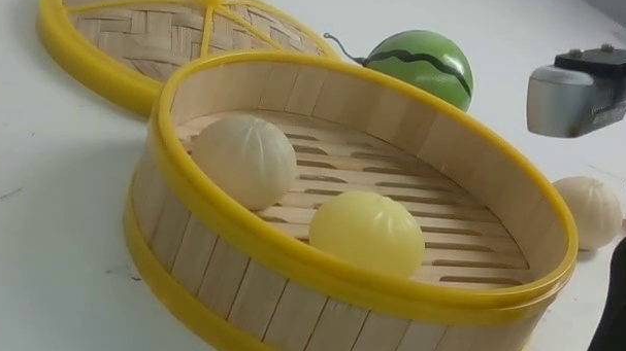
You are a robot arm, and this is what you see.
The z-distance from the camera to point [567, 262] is 45.0 centimeters.
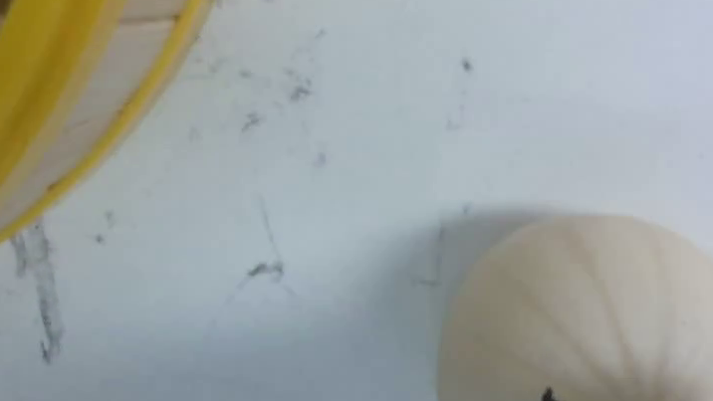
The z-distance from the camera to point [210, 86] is 16.7 centimeters.
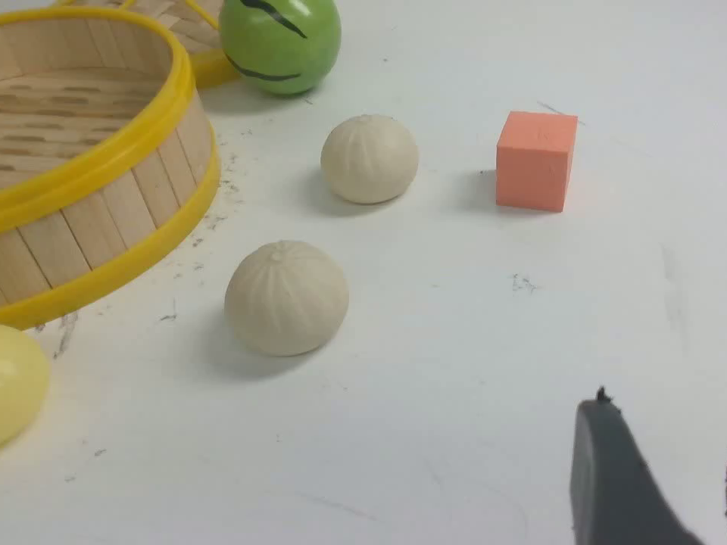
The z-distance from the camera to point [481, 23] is 51.1 centimeters.
